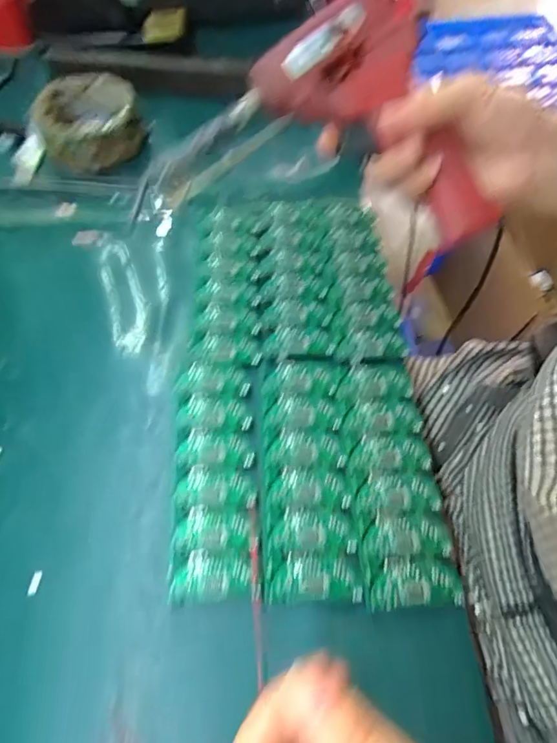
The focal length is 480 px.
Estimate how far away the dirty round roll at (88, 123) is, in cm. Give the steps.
Edges: (31, 123), (144, 123)
Actual size ≈ 10.1 cm
Size in pixels = 144 − 31 = 113 px
Depth = focal length × actual size ÷ size in pixels = 480 × 10.1 ÷ 113 = 42.9 cm
